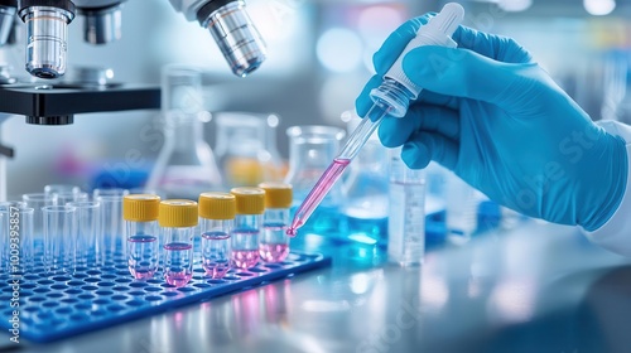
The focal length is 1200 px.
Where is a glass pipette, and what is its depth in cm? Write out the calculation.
Position in the image: (340, 164)
Endpoints: (288, 233), (384, 104)
Size in the image = sqrt((384 - 288)^2 + (233 - 104)^2) = 161 px
Physical size: about 9.7 cm
Distance from the camera = focal length * physical size / size in the image = 1200 * 9.7 / 161 = 72.3 cm
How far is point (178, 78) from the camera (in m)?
1.055
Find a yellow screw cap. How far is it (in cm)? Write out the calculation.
Position in the image: (178, 213)
Endpoints: (158, 217), (196, 212)
Size in the image = sqrt((196 - 158)^2 + (217 - 212)^2) = 38 px
Physical size: about 2.2 cm
Distance from the camera = focal length * physical size / size in the image = 1200 * 2.2 / 38 = 69.5 cm
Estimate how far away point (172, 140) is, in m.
1.012
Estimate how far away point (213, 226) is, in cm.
75.4
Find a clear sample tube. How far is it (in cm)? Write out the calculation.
Position in the image: (405, 213)
Endpoints: (399, 149), (406, 265)
Size in the image = sqrt((406 - 399)^2 + (265 - 149)^2) = 116 px
Physical size: about 8.0 cm
Distance from the camera = focal length * physical size / size in the image = 1200 * 8.0 / 116 = 82.8 cm
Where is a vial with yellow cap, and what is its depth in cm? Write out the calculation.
Position in the image: (178, 240)
Endpoints: (178, 199), (178, 286)
Size in the image = 286 - 199 = 87 px
Physical size: about 5.2 cm
Distance from the camera = focal length * physical size / size in the image = 1200 * 5.2 / 87 = 71.7 cm
